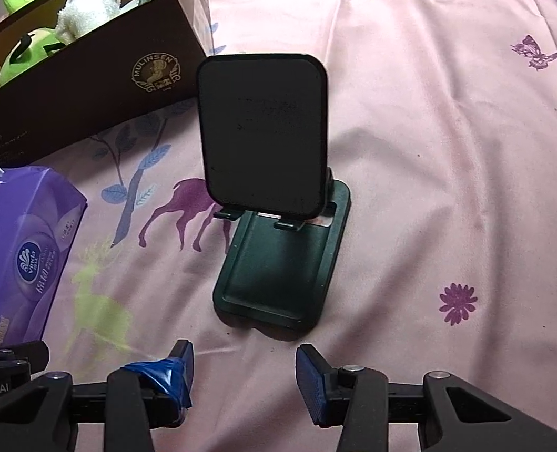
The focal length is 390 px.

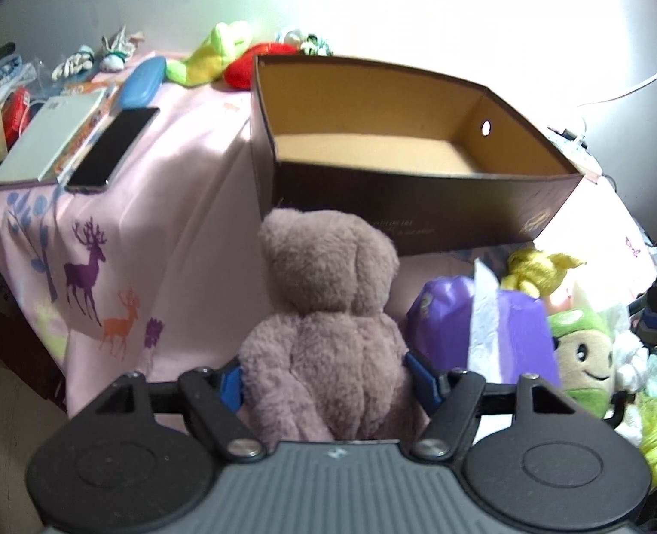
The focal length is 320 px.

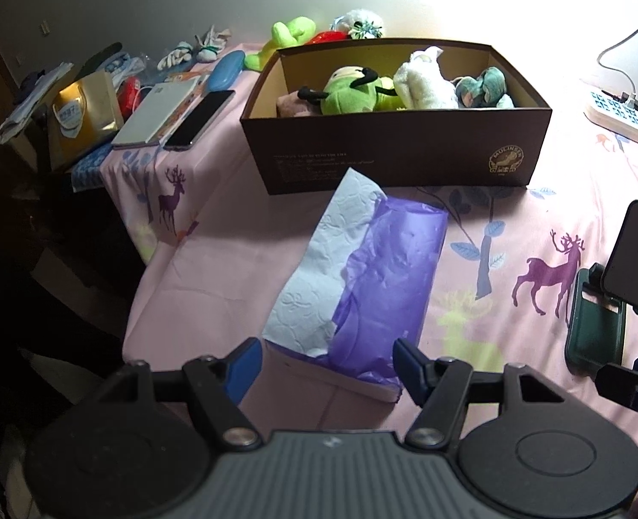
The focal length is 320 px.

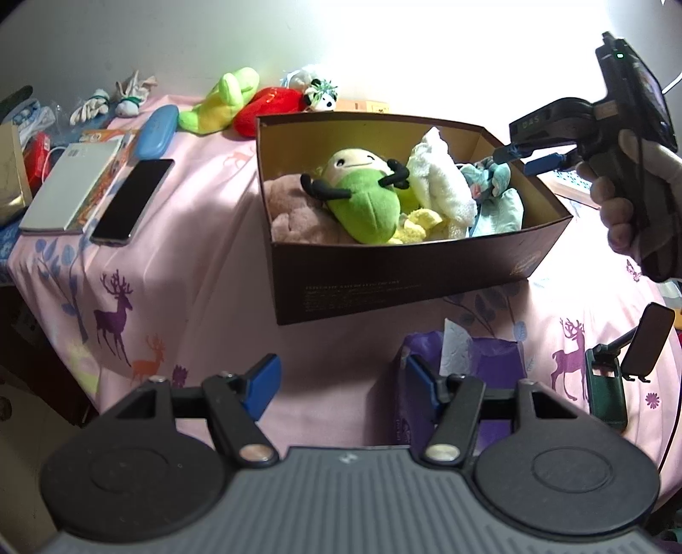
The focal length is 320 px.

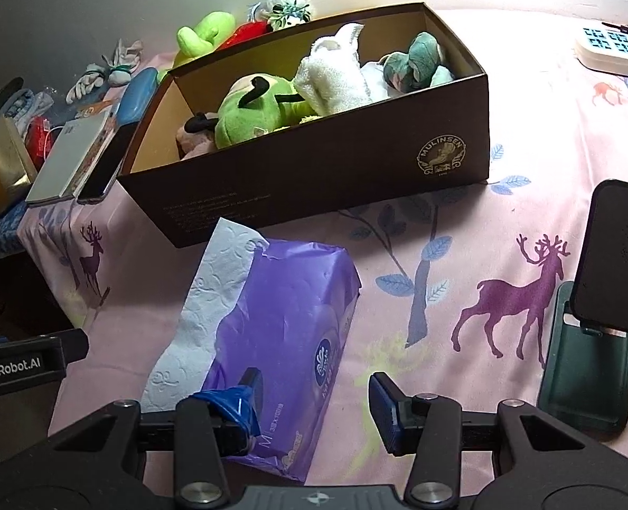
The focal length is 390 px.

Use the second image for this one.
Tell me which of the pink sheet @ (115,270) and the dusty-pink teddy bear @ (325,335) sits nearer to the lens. The dusty-pink teddy bear
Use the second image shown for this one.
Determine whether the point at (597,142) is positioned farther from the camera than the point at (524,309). Yes
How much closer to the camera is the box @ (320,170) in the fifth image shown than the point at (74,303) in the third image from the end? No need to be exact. 42 inches
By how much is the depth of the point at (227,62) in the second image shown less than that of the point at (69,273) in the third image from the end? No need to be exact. 42 inches
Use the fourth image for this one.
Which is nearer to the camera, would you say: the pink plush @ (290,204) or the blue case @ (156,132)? The pink plush
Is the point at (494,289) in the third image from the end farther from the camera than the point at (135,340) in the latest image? No
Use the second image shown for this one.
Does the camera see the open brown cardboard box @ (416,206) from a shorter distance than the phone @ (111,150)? Yes
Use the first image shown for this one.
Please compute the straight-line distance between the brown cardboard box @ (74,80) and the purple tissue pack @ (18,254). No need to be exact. 6 inches
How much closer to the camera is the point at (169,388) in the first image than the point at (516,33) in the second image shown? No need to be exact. 14 inches
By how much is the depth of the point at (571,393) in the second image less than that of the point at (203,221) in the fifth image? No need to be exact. 8 inches
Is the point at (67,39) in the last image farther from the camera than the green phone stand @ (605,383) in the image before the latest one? Yes
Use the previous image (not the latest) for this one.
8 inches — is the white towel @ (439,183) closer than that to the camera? No
